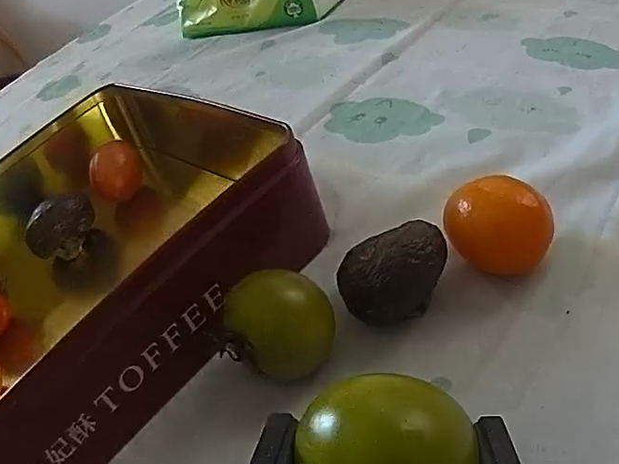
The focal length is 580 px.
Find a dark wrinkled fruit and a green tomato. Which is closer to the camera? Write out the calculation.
Dark wrinkled fruit: at (387, 277), depth ≈ 18.5 cm
Green tomato: at (387, 451), depth ≈ 9.8 cm
Depths: 9.8 < 18.5
Closer: green tomato
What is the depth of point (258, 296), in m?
0.177
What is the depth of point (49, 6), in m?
1.667
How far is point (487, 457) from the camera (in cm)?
10.4
